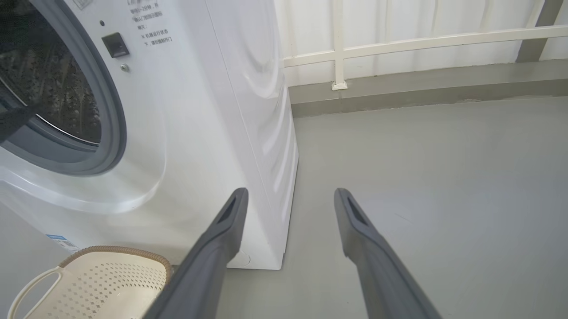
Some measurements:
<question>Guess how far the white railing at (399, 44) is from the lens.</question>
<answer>Approximately 835 mm.</answer>
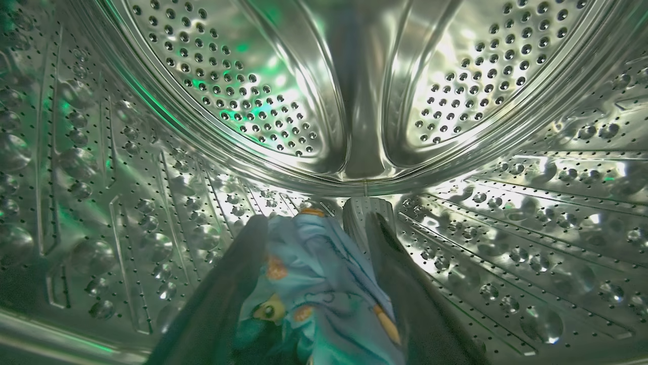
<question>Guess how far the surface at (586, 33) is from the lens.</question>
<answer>Approximately 187 mm.</answer>
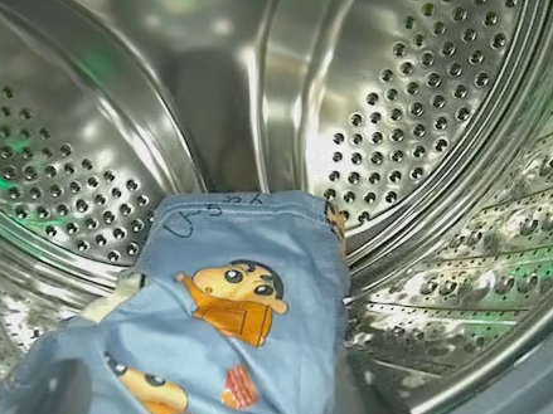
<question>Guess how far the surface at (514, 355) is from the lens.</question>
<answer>Approximately 189 mm.</answer>
